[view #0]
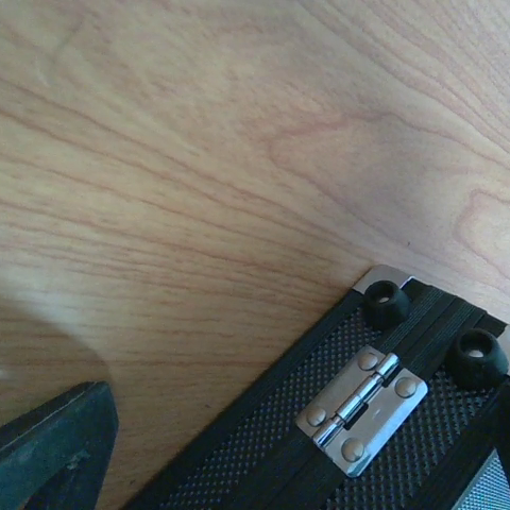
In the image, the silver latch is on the right.
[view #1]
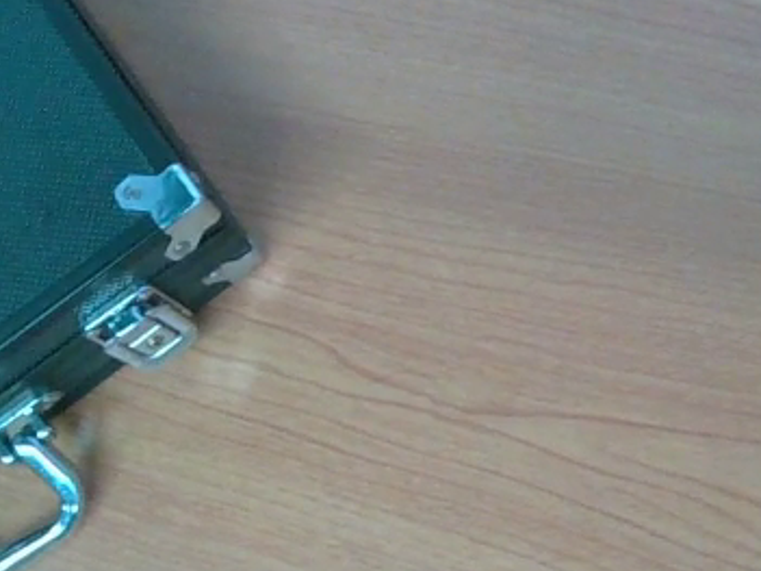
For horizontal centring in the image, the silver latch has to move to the right.
